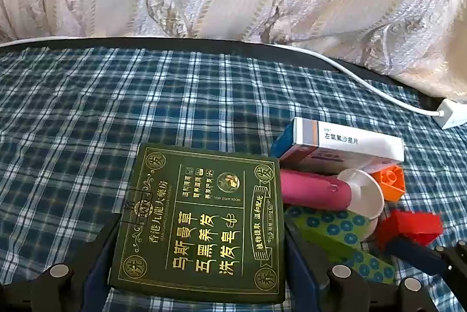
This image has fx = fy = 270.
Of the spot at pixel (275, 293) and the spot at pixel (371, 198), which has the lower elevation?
spot at pixel (371, 198)

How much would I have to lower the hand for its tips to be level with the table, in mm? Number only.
53

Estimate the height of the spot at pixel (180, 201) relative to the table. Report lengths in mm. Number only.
81

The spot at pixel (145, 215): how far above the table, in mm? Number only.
81

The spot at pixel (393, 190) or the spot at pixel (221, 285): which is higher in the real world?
spot at pixel (221, 285)

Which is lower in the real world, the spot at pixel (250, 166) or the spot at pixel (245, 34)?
spot at pixel (245, 34)

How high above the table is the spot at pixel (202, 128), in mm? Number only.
0

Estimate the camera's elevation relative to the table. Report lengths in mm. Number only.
173

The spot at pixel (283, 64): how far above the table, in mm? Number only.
0

